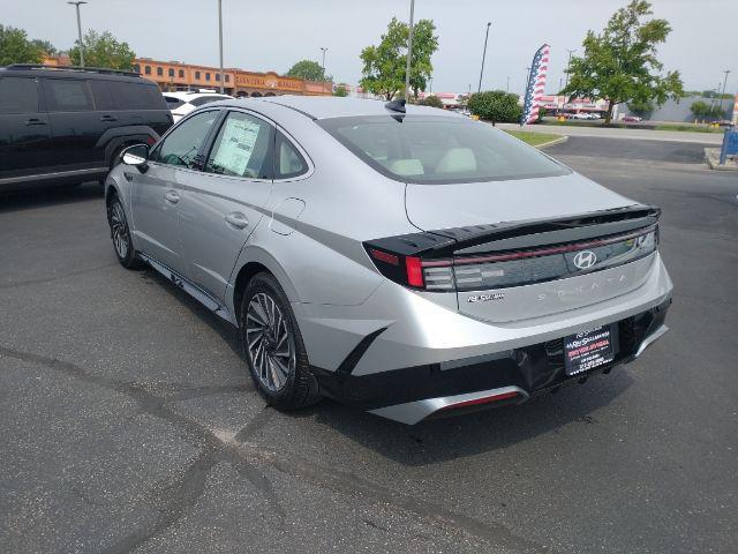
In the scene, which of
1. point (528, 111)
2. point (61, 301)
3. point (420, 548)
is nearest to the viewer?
point (420, 548)

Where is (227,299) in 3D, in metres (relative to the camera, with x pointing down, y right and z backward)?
(0.14, -0.86, -3.69)

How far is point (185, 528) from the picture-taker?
240 cm

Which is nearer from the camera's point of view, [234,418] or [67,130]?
[234,418]

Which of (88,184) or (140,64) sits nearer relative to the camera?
(88,184)

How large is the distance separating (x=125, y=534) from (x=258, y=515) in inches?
20.2

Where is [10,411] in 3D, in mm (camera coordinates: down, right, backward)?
(717, -1911, -3238)

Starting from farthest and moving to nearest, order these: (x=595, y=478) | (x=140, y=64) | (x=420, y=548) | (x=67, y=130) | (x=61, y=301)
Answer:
(x=140, y=64) → (x=67, y=130) → (x=61, y=301) → (x=595, y=478) → (x=420, y=548)

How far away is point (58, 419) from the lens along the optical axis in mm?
3172

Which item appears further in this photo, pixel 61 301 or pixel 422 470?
pixel 61 301

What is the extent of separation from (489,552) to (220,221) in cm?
234

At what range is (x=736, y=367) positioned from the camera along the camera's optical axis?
403 cm

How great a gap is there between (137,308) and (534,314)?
3432mm

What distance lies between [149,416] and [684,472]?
2.69m

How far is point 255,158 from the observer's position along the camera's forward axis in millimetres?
3580

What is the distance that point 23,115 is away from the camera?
8266mm

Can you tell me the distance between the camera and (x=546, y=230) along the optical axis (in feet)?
8.43

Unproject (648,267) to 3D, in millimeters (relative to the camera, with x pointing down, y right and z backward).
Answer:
(-51, 1443, -3131)

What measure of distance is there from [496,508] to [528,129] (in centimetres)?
3974

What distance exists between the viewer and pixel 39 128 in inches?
332

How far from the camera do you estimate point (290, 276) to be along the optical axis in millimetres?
2955

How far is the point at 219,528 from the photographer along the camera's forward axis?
2412mm

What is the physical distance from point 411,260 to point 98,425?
1910 millimetres
